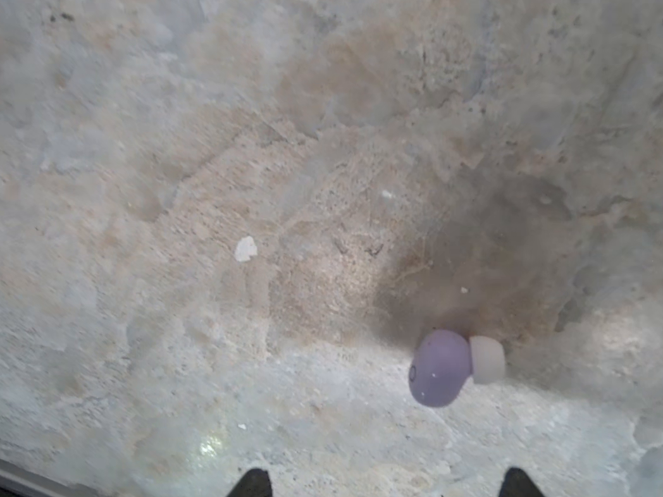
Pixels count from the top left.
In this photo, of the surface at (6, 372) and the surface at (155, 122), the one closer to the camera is the surface at (155, 122).
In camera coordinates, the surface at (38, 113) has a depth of 0.153 metres.
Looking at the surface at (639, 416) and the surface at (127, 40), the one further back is the surface at (127, 40).
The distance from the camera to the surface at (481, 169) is 0.104 metres.
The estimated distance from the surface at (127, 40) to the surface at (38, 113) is 0.045 metres.
